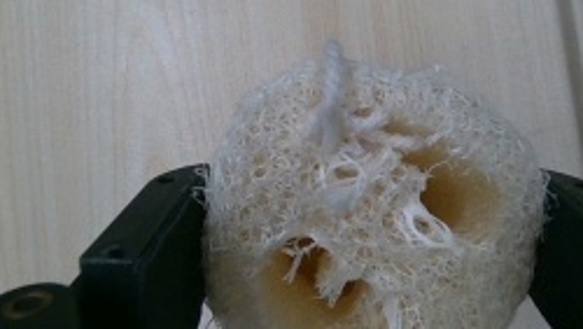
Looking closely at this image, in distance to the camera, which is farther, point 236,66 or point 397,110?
point 236,66

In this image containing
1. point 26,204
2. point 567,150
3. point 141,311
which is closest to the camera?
point 141,311

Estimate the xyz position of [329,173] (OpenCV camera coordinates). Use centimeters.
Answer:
(0.5, 0.1, 7.1)

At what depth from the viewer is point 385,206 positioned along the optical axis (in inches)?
2.84

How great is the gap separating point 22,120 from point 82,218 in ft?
0.131

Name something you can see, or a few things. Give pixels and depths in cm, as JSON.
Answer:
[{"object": "pale loofah sponge", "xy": [371, 241], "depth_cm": 7.3}]

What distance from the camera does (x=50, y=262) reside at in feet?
0.574

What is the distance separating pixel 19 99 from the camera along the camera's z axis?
0.584 feet

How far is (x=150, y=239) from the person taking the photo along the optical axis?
0.070 metres

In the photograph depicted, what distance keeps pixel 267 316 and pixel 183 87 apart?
11.2cm

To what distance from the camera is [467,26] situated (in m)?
0.161

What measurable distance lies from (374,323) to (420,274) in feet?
0.034

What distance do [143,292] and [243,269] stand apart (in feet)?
0.050

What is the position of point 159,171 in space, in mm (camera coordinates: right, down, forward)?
(-44, 2, 171)

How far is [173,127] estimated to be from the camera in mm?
171

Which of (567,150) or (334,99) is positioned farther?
(567,150)

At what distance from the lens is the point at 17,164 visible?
0.581 feet

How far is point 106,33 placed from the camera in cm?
17.5
